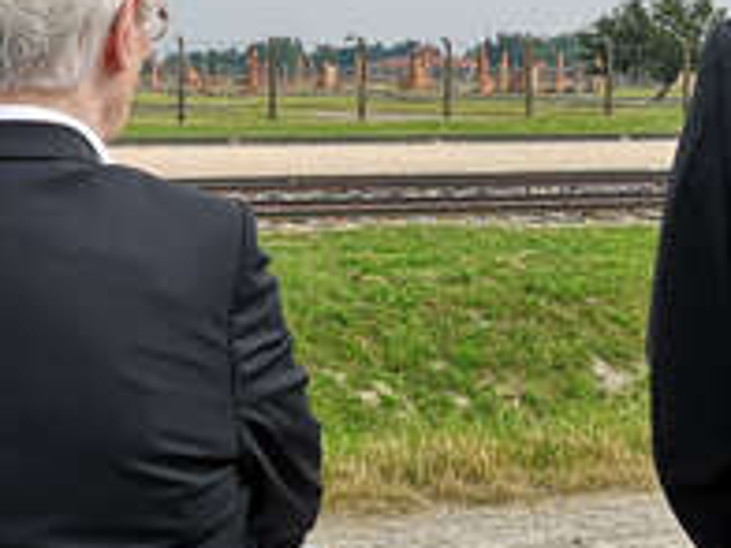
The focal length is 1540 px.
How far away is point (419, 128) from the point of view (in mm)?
35974

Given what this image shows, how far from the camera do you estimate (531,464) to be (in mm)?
7194

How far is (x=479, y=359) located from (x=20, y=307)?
8.98m

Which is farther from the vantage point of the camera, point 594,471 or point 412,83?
point 412,83

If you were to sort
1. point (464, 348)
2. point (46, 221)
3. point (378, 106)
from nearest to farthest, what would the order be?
point (46, 221) → point (464, 348) → point (378, 106)

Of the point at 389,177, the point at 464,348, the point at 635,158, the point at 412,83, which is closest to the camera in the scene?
the point at 464,348

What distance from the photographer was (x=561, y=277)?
12.1 metres

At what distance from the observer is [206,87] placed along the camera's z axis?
59825 millimetres

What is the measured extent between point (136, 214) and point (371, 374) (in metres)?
8.34

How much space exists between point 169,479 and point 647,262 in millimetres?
11807

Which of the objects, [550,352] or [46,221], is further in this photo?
[550,352]

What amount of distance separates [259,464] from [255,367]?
0.13 m

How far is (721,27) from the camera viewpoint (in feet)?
6.57

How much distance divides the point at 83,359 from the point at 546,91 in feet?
244

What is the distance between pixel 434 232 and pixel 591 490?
7.32m

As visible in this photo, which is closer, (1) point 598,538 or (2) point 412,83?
(1) point 598,538

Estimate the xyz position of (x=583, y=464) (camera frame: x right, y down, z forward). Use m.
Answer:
(0.95, 0.84, 7.20)

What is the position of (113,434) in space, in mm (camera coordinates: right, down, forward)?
(-299, 190, 1818)

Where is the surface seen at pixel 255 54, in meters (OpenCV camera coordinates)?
(-4.95, -9.90, 68.84)

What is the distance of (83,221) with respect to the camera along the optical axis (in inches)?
72.7

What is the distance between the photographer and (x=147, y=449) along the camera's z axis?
183 cm

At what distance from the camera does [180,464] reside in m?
1.87

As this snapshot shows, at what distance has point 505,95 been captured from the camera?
71.8 metres
